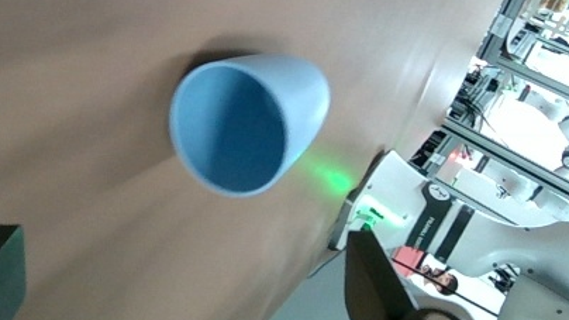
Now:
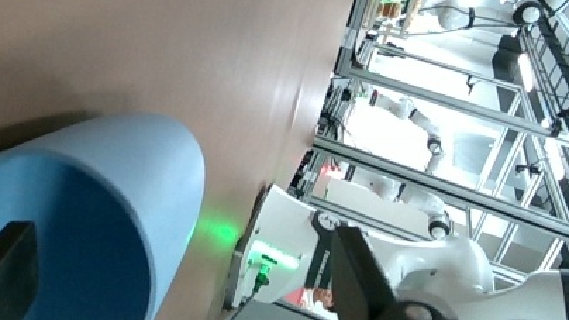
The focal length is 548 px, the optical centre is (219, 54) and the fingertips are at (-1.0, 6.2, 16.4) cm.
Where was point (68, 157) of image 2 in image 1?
[248, 71]
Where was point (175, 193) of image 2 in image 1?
[300, 119]
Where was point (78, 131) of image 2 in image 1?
[252, 58]
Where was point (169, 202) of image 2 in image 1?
[295, 121]
